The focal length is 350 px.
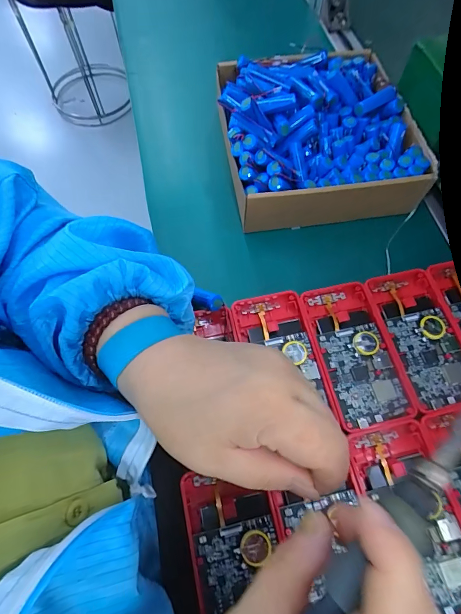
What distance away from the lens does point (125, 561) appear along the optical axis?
19.0 cm

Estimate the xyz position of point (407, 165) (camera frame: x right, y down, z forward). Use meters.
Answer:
(0.174, -0.139, 0.348)

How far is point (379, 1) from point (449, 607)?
2.729 ft

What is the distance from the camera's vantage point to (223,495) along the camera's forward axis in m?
0.259

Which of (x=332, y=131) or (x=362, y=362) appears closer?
(x=362, y=362)

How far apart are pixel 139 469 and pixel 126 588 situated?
6.0 cm

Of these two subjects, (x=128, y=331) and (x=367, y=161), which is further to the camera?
(x=367, y=161)

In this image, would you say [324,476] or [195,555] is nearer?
[324,476]

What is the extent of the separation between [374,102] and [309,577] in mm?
417

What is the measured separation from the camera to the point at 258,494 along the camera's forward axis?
10.17 inches

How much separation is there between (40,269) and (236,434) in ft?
0.482

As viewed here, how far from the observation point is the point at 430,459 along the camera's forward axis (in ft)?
0.878

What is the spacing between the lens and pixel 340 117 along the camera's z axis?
379 millimetres

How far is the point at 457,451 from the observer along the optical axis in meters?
0.269

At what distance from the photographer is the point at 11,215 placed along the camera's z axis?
24.3 centimetres

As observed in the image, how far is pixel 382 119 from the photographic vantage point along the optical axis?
38.3 centimetres

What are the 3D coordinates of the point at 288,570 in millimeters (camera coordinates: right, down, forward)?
(25, 115, 154)

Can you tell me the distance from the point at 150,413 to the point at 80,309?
69 mm

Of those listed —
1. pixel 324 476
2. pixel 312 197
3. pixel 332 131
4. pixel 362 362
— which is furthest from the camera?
pixel 332 131

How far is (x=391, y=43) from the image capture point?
70.7 cm

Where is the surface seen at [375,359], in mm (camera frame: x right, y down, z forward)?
(122, 44, 299)

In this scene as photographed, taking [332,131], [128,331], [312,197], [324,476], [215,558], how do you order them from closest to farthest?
[324,476], [128,331], [215,558], [312,197], [332,131]

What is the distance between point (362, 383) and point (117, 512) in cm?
20.3
